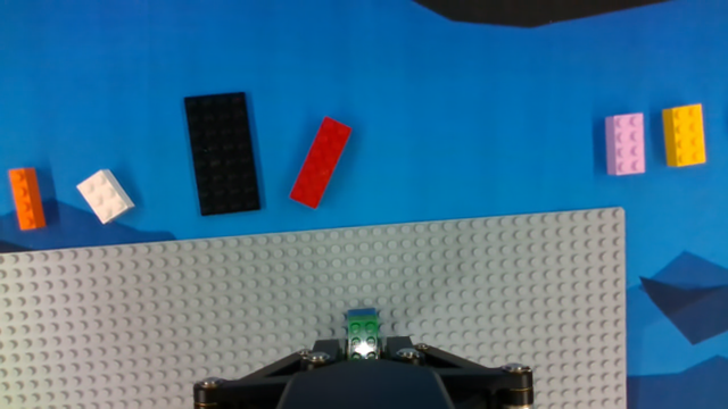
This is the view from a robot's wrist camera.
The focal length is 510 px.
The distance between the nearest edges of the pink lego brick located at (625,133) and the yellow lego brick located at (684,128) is 15 millimeters.
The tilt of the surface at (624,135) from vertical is 87 degrees.
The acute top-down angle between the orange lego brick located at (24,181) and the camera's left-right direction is 81 degrees.
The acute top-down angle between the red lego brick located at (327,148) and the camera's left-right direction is 66 degrees.
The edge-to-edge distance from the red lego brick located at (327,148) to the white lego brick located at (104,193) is 83 millimeters.
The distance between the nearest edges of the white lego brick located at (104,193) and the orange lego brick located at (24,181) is 23 millimeters.
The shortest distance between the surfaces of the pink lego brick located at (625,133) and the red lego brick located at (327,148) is 138 millimeters.
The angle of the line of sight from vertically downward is 5 degrees.
